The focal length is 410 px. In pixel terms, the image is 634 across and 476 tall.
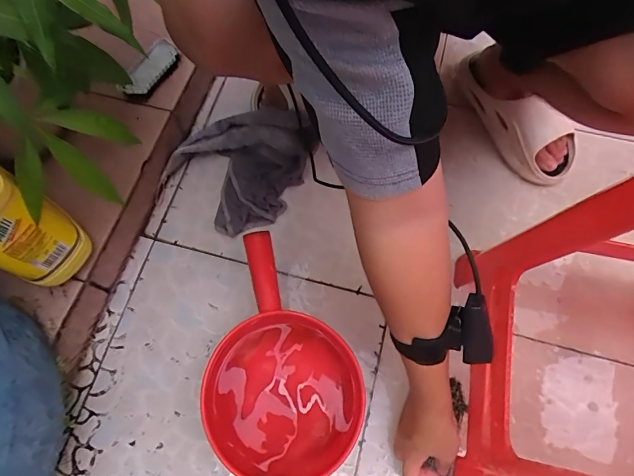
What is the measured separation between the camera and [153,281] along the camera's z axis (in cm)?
64.5

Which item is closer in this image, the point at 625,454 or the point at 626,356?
the point at 625,454

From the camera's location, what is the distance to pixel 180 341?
0.61 m

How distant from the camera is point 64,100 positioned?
18.05 inches

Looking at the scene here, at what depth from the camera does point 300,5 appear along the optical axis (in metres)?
0.21

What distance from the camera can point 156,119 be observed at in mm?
664

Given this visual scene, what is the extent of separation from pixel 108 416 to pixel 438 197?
0.54m

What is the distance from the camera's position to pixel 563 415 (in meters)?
0.57

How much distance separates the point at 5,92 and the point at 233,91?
1.382 ft

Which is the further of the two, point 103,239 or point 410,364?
point 103,239

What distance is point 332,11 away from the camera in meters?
0.21

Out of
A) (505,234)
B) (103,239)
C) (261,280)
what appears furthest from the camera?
(505,234)

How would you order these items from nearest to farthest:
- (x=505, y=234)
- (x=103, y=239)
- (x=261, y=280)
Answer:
(x=261, y=280) → (x=103, y=239) → (x=505, y=234)

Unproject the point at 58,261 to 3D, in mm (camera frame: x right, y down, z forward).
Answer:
(-318, 29, 503)

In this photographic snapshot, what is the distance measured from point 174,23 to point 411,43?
0.23 m

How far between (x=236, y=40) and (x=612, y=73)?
348 mm

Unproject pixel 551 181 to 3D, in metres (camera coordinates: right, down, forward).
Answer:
(0.390, -0.094, 0.678)

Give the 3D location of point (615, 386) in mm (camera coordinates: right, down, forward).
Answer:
(420, 209, 574)

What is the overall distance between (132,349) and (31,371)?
0.17 meters

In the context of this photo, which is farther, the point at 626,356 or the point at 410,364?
the point at 626,356

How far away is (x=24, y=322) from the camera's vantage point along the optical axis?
47.3 centimetres

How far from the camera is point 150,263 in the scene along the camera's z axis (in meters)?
0.66

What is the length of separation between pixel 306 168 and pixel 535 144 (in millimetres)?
379
